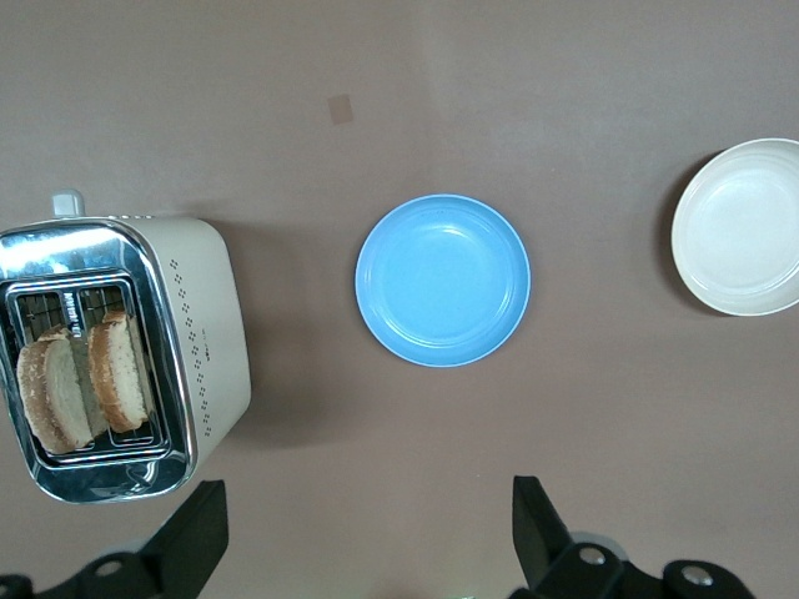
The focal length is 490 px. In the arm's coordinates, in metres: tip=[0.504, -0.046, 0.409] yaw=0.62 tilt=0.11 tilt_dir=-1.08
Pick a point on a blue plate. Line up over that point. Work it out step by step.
Blue plate: at (442, 273)
Spot straight below the gripper: (399, 289)
Offset right in the picture ~ 0.049 m
Offset up in the picture ~ 0.018 m
Picture right, in the arm's axes = (cos(yaw), sin(yaw)) = (cos(0.62), sin(0.62)) = (0.814, 0.581)
Picture up, in the arm's axes = (-sin(yaw), cos(yaw)) = (-0.581, 0.814)
Move = offset right * picture right + offset up * picture up = 0.049 * (0.814, 0.581) + 0.018 * (-0.581, 0.814) = (0.029, 0.043) m
Goal = tip + move = (0.504, -0.046) + (0.029, 0.043) = (0.533, -0.003) m
Length of the move = sqrt(0.029**2 + 0.043**2) = 0.052 m
Lined up before moving (within 0.02 m)? 0.052 >= 0.02, so no
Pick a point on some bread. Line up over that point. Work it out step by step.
Bread: at (112, 356)
Spot straight below the gripper: (399, 289)
Offset right in the picture ~ -0.221 m
Offset up in the picture ~ -0.015 m
Picture right, in the arm's axes = (cos(yaw), sin(yaw)) = (cos(0.62), sin(0.62)) = (0.814, 0.581)
Picture up, in the arm's axes = (-sin(yaw), cos(yaw)) = (-0.581, 0.814)
Move = offset right * picture right + offset up * picture up = -0.221 * (0.814, 0.581) + (-0.015) * (-0.581, 0.814) = (-0.171, -0.141) m
Goal = tip + move = (0.504, -0.046) + (-0.171, -0.141) = (0.333, -0.187) m
Length of the move = sqrt((-0.171)**2 + (-0.141)**2) = 0.222 m
Lined up before moving (within 0.02 m)? 0.222 >= 0.02, so no
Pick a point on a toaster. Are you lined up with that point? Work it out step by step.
Toaster: at (73, 267)
Spot straight below the gripper: (399, 289)
Offset right in the picture ~ -0.260 m
Offset up in the picture ~ 0.052 m
Picture right, in the arm's axes = (cos(yaw), sin(yaw)) = (cos(0.62), sin(0.62)) = (0.814, 0.581)
Picture up, in the arm's axes = (-sin(yaw), cos(yaw)) = (-0.581, 0.814)
Move = offset right * picture right + offset up * picture up = -0.260 * (0.814, 0.581) + 0.052 * (-0.581, 0.814) = (-0.242, -0.109) m
Goal = tip + move = (0.504, -0.046) + (-0.242, -0.109) = (0.262, -0.155) m
Length of the move = sqrt((-0.242)**2 + (-0.109)**2) = 0.265 m
Lined up (within 0.02 m)? 0.265 >= 0.02, so no
